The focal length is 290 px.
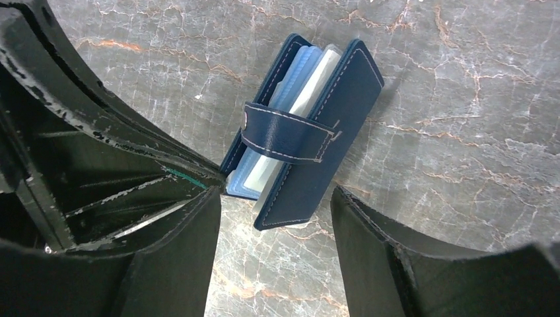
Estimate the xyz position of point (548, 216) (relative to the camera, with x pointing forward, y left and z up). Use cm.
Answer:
(16.6, -15.8, -3.3)

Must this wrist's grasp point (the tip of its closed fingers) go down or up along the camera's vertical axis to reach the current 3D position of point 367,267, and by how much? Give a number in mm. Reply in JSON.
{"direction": "down", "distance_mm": 17}

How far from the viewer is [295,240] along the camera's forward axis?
216mm

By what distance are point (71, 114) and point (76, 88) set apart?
0.056 feet

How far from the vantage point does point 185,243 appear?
93 mm

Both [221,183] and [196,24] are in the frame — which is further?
[196,24]

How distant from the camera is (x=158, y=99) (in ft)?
0.84

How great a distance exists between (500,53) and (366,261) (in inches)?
6.56

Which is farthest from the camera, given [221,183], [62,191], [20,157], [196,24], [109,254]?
[196,24]

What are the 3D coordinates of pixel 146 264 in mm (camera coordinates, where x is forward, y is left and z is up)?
(66, 31, -24)

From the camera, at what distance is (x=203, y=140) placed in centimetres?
24.1

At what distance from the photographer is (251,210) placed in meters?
0.23

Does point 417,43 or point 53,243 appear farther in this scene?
point 417,43

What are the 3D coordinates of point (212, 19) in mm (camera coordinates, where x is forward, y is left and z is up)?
(238, 56, 117)

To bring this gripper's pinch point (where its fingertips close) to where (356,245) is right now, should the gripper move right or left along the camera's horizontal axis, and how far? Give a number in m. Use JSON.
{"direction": "right", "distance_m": 0.029}

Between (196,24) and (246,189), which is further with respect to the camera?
(196,24)

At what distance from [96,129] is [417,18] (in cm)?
19.7

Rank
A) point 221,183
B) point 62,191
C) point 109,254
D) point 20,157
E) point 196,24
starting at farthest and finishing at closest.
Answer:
point 196,24
point 221,183
point 62,191
point 20,157
point 109,254

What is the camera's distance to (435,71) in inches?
7.25

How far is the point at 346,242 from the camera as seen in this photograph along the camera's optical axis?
11.6 cm

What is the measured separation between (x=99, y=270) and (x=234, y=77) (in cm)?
20.2

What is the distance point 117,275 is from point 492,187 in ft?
0.66

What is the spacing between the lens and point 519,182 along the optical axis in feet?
0.56

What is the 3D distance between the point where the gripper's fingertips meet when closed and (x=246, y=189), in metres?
0.03

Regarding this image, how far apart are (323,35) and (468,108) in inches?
4.26

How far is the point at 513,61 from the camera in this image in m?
0.17

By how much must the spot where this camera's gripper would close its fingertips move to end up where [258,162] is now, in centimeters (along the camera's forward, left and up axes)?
(1.2, 1.0, 1.5)
